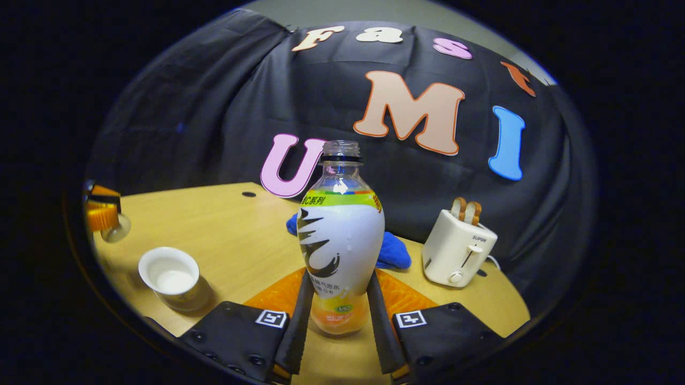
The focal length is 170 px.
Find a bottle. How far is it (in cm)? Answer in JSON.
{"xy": [341, 217], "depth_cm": 10.6}
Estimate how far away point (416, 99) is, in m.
0.479
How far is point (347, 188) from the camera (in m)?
0.117
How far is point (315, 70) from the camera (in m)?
0.618
